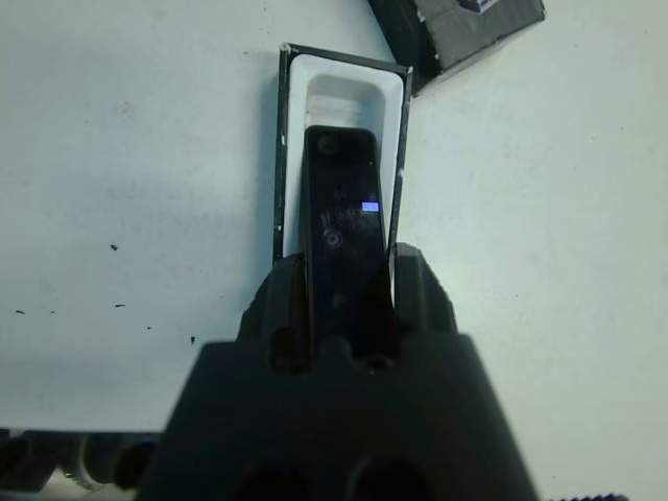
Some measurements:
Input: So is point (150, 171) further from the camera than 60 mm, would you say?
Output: Yes
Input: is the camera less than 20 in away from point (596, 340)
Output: Yes
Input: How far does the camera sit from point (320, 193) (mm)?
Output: 103 mm
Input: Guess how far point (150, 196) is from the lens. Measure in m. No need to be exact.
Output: 0.12 m
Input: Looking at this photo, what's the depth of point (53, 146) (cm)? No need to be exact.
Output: 11 cm
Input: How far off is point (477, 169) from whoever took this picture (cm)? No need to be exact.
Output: 15 cm
